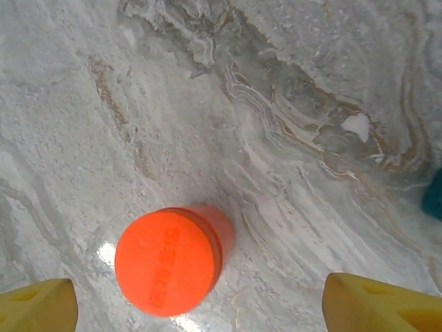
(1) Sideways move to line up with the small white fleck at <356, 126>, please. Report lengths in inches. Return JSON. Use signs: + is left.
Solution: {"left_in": -4.7}
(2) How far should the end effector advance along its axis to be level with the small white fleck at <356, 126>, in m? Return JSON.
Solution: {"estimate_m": 0.174}
